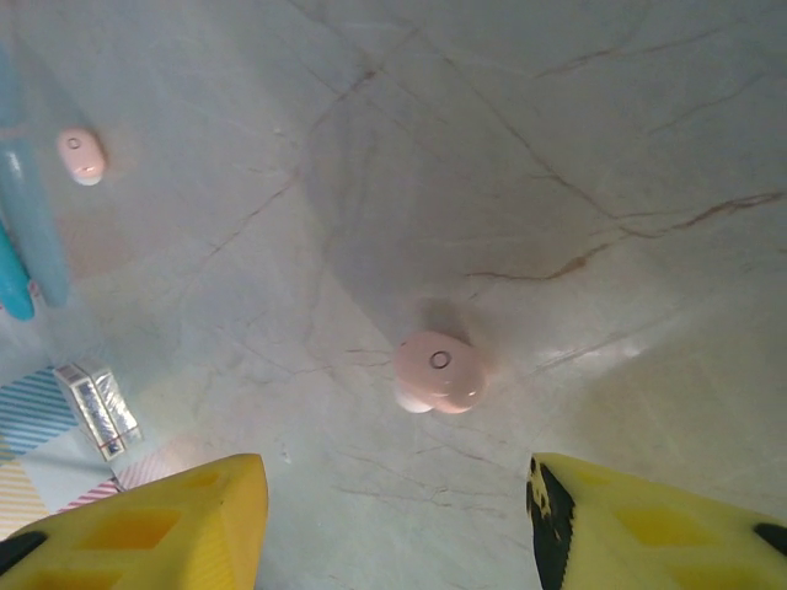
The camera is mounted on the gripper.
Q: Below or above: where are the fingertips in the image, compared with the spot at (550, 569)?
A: above
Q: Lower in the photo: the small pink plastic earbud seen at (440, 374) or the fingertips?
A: the fingertips
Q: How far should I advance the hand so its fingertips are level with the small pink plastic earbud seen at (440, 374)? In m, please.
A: 0.014 m
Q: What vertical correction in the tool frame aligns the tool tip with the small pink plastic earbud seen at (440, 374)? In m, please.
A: up 0.014 m
